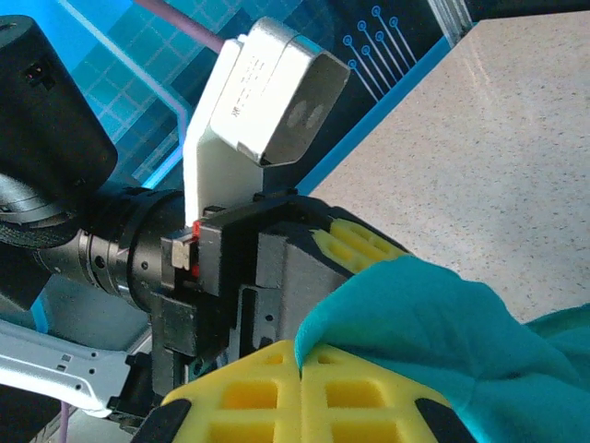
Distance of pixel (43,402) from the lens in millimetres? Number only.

797

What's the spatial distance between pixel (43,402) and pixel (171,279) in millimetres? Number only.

938

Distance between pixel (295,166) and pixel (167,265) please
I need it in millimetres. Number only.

633

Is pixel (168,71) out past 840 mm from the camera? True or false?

false

